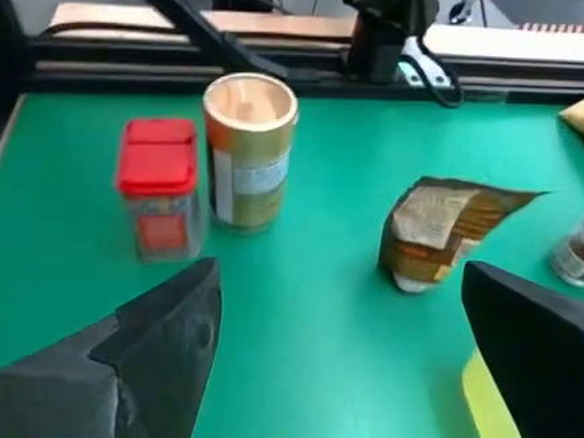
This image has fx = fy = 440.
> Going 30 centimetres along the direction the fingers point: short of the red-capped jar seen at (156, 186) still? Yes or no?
no
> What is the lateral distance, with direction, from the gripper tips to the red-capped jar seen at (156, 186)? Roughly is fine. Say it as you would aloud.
ten centimetres to the left
